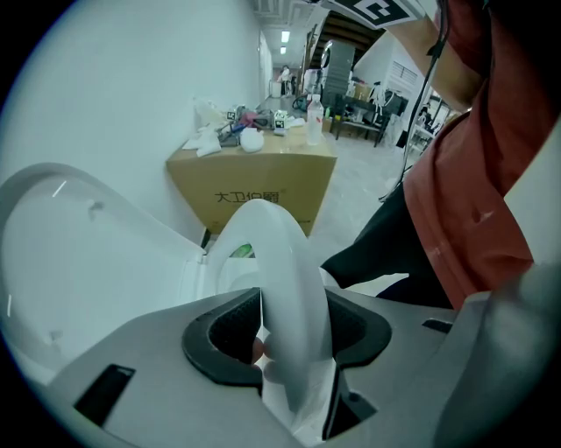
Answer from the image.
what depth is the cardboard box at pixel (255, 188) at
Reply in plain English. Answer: Approximately 61.4 centimetres.
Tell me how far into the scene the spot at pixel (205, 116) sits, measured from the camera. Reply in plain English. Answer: About 66.2 centimetres.
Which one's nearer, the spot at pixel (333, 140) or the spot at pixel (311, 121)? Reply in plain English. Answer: Pretty sure it's the spot at pixel (311, 121).
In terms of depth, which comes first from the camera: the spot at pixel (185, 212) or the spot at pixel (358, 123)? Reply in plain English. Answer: Should be the spot at pixel (185, 212).
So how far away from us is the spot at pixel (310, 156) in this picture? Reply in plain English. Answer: I'd estimate 49.4 centimetres.
